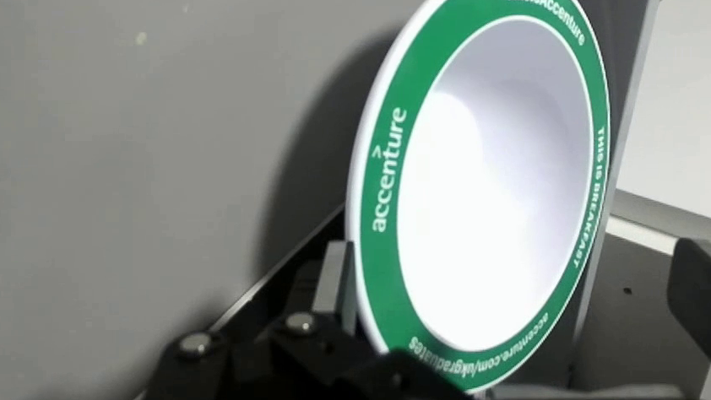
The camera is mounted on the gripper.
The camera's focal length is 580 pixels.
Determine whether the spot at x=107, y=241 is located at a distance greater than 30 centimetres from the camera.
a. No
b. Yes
a. No
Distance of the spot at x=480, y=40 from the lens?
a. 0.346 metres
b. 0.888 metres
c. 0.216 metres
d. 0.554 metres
c. 0.216 metres
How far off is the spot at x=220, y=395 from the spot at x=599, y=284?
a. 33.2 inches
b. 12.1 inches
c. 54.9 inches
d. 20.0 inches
b. 12.1 inches
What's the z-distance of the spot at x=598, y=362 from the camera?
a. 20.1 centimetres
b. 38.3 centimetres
b. 38.3 centimetres
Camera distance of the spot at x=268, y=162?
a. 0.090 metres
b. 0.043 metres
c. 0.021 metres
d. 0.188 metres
d. 0.188 metres
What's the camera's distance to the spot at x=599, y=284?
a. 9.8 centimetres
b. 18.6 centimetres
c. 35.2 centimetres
c. 35.2 centimetres
